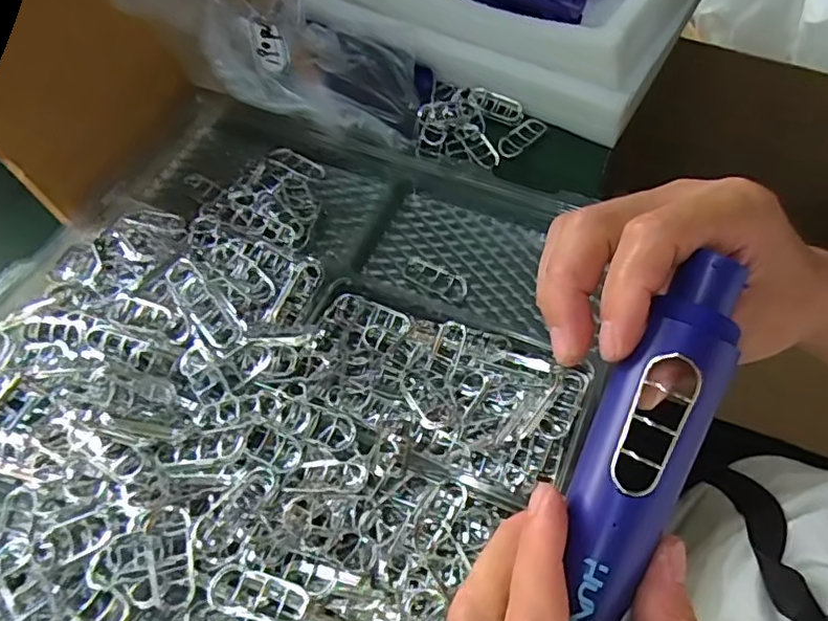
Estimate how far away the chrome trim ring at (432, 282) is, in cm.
45.2
